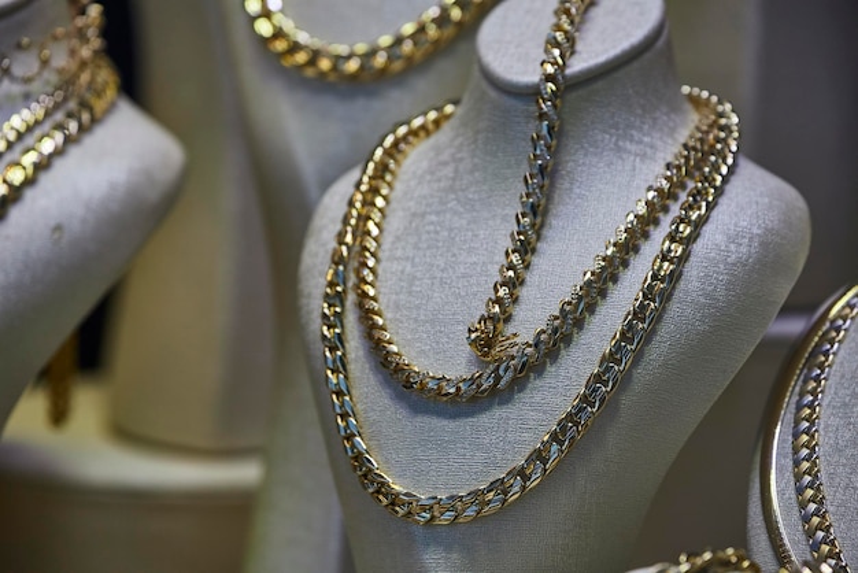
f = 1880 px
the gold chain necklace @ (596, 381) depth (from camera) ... 769 mm
